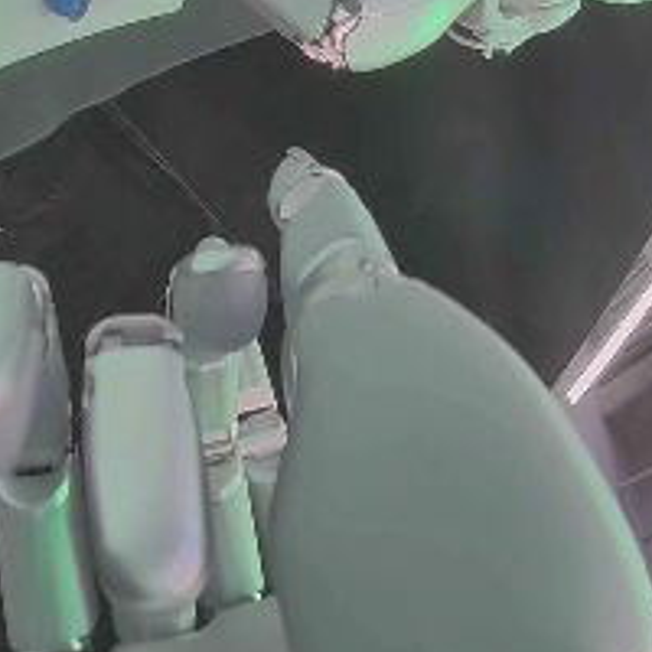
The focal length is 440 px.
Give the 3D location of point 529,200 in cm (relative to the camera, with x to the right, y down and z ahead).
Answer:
(46.0, -22.8, 91.7)

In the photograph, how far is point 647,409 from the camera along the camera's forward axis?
7.271ft

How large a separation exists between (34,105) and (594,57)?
1.03m

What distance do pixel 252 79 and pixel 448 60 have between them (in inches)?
15.14

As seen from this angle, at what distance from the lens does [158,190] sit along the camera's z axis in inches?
30.33

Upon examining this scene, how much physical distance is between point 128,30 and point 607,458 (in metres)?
2.84

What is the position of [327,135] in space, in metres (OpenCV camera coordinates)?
(0.002, -0.298, 0.830)

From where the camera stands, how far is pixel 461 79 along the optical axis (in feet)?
2.66

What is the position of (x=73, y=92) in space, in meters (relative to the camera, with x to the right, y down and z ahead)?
(-0.198, -0.146, 0.294)

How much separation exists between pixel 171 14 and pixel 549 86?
80.3cm

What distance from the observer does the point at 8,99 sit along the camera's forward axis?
0.23 m

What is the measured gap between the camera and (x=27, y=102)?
248mm

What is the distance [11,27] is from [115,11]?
0.10 meters

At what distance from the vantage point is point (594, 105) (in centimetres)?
84.1

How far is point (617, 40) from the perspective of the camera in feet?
2.55

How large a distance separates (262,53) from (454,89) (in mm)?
384

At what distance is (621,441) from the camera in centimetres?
230.7

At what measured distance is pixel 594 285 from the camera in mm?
1030
